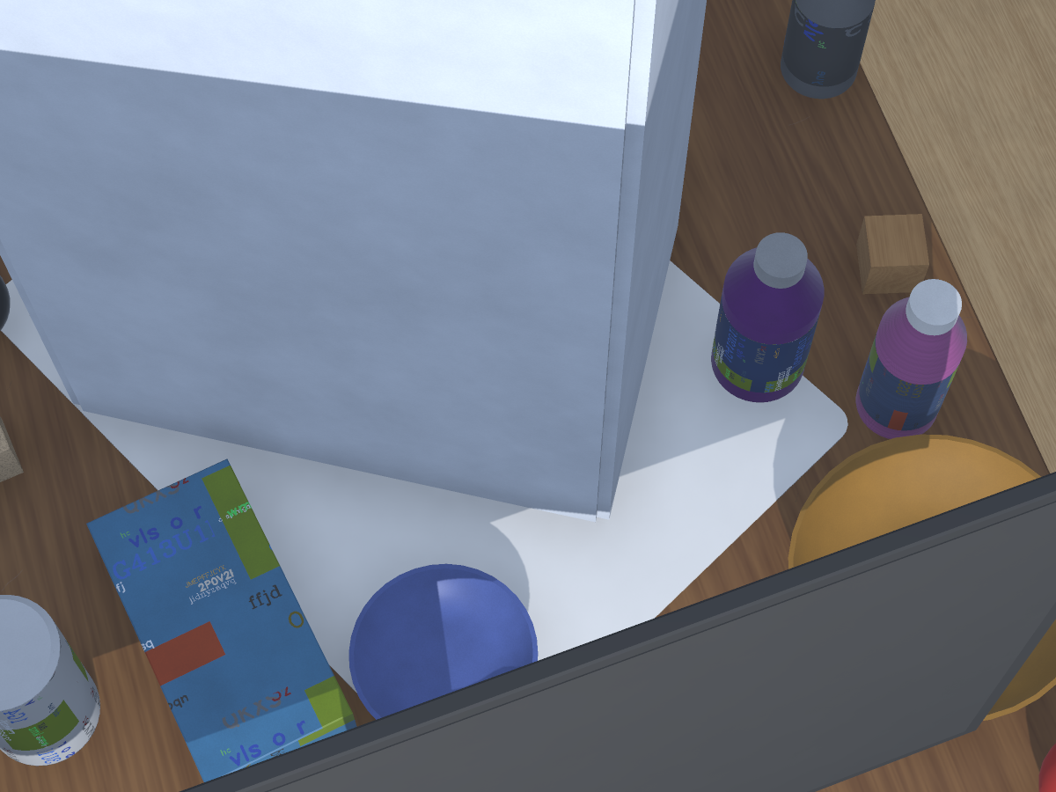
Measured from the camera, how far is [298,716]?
3.849 feet

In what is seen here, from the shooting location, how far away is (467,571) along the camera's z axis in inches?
48.39

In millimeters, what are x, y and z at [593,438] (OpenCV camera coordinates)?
(37, 24, 1152)

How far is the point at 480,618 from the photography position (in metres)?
1.235

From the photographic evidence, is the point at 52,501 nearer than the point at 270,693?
No

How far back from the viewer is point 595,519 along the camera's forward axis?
4.142ft

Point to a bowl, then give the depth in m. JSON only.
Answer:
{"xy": [436, 636], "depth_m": 1.231}

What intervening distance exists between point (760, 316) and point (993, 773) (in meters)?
0.301

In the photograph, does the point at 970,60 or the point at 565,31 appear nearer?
the point at 565,31

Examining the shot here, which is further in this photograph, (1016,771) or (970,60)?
(970,60)

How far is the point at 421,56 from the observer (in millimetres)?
843

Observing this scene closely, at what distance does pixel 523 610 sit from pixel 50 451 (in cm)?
32.0

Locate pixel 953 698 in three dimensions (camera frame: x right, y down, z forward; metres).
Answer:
(0.205, 0.145, 0.984)

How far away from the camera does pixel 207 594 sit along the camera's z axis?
120.5cm

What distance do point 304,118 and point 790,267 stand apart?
0.374 m

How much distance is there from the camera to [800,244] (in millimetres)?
1190

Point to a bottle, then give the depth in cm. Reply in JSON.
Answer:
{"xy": [913, 361], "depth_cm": 120.0}

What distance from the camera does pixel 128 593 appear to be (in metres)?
1.205

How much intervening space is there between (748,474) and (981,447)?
14.3 centimetres
